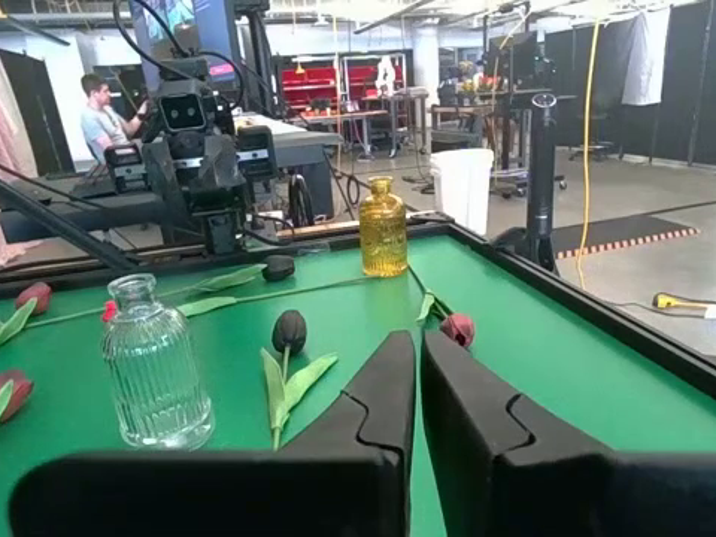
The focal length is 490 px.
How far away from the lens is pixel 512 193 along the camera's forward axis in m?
4.27

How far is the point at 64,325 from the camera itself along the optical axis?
55.5 cm

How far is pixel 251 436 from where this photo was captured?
35.0cm

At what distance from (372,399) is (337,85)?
5.26 metres

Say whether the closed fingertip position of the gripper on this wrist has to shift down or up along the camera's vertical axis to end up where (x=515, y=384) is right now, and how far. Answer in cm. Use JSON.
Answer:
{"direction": "down", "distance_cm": 7.5}

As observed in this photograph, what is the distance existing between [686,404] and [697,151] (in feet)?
18.18

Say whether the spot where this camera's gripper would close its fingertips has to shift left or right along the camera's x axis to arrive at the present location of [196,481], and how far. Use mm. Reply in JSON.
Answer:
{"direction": "left", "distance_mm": 25}

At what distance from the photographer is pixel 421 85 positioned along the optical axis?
512.9cm

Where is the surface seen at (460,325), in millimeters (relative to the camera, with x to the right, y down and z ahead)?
(92, 52, 430)

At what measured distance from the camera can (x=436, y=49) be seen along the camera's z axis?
5.02 metres

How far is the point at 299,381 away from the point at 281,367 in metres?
0.04

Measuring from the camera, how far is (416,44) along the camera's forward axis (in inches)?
197.41

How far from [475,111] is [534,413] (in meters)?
4.93

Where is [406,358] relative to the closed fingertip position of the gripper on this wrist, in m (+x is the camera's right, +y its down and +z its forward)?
(-0.005, -0.003, -0.021)

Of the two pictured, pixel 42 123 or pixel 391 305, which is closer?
pixel 391 305

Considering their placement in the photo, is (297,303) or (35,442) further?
(297,303)

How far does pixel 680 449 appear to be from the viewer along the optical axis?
12.01 inches

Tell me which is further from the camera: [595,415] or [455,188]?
[455,188]

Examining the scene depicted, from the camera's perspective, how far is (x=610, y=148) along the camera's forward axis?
542.2cm

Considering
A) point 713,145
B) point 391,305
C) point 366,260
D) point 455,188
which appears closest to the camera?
point 391,305

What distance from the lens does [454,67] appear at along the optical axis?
5053 mm

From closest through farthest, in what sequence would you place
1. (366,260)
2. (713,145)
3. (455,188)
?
(366,260) → (455,188) → (713,145)

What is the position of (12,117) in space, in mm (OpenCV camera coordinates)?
(-2547, -1117, 3606)

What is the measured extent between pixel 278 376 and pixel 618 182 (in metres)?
4.88

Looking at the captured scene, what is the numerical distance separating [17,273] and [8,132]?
144.85 inches

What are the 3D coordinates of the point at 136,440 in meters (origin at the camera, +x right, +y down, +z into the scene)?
(-0.154, 0.120, 0.338)

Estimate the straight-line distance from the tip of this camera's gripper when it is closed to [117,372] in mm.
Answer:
278
